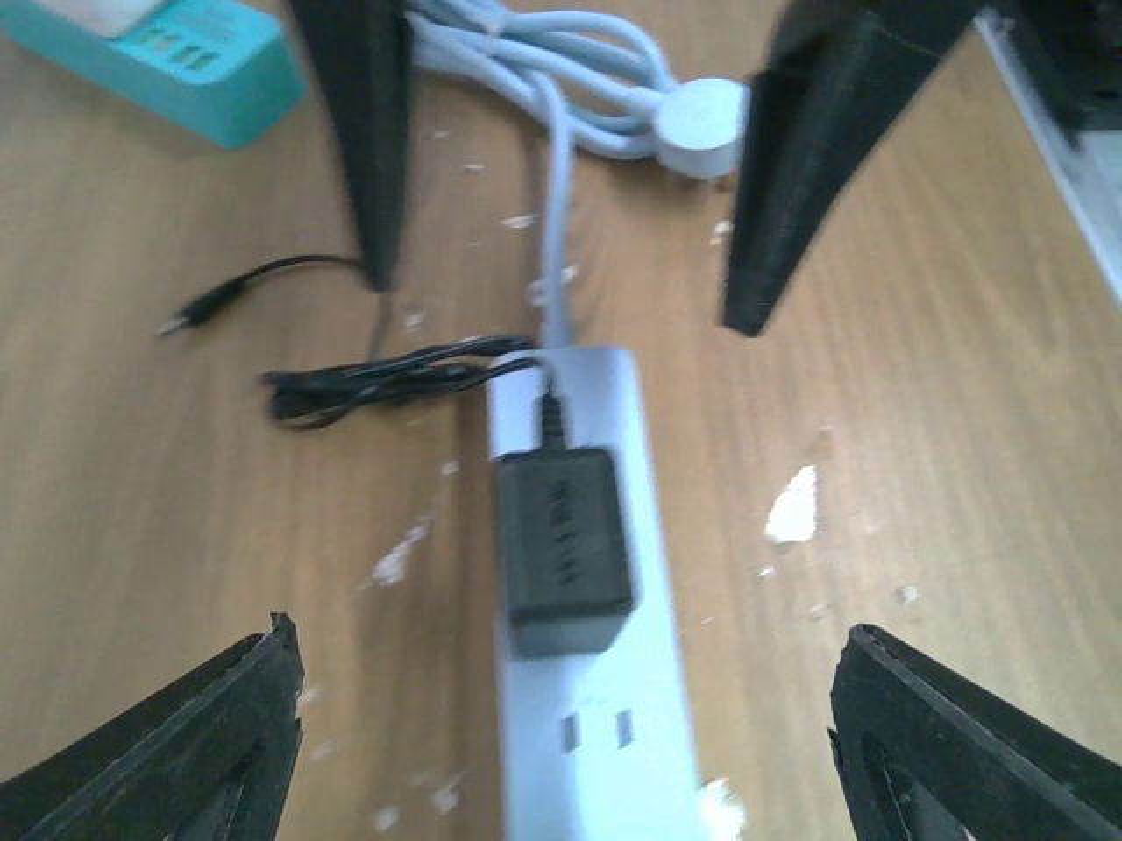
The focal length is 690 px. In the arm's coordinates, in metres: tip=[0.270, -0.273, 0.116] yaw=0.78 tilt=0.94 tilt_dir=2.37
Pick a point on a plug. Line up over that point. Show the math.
Plug: at (563, 544)
Where the gripper would land: (573, 725)
Offset right in the picture ≈ -0.001 m
Offset up in the picture ≈ 0.028 m
Picture right, in the arm's axes = (cos(yaw), sin(yaw)) = (cos(0.78), sin(0.78)) = (0.711, 0.703)
Picture up, in the arm's axes = (-sin(yaw), cos(yaw)) = (-0.703, 0.711)
Move = offset right · picture right + offset up · picture up = -0.001 · (0.711, 0.703) + 0.028 · (-0.703, 0.711) = (-0.020, 0.019) m
Target = tip + move = (0.270, -0.273) + (-0.020, 0.019) = (0.250, -0.254) m
Length of the move = √((-0.020)² + 0.019²) = 0.028 m
Lined up before moving (within 0.02 m)? 0.028 ≥ 0.02, so no
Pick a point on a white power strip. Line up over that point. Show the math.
White power strip: at (598, 734)
Where the gripper would land: (573, 725)
Offset right in the picture ≈ 0.006 m
Offset up in the picture ≈ -0.003 m
Picture right, in the arm's axes = (cos(yaw), sin(yaw)) = (cos(0.78), sin(0.78)) = (0.711, 0.703)
Picture up, in the arm's axes = (-sin(yaw), cos(yaw)) = (-0.703, 0.711)
Move = offset right · picture right + offset up · picture up = 0.006 · (0.711, 0.703) + (-0.003) · (-0.703, 0.711) = (0.006, 0.002) m
Target = tip + move = (0.270, -0.273) + (0.006, 0.002) = (0.276, -0.271) m
Length of the move = √(0.006² + 0.002²) = 0.006 m
Lined up before moving (within 0.02 m)? 0.006 < 0.02, so yes
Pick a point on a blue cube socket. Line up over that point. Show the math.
Blue cube socket: at (207, 65)
Where the gripper would land: (573, 725)
Offset right in the picture ≈ -0.141 m
Offset up in the picture ≈ 0.240 m
Picture right, in the arm's axes = (cos(yaw), sin(yaw)) = (cos(0.78), sin(0.78)) = (0.711, 0.703)
Picture up, in the arm's axes = (-sin(yaw), cos(yaw)) = (-0.703, 0.711)
Move = offset right · picture right + offset up · picture up = -0.141 · (0.711, 0.703) + 0.240 · (-0.703, 0.711) = (-0.269, 0.072) m
Target = tip + move = (0.270, -0.273) + (-0.269, 0.072) = (0.001, -0.201) m
Length of the move = √((-0.269)² + 0.072²) = 0.278 m
Lined up before moving (within 0.02 m)? 0.278 ≥ 0.02, so no
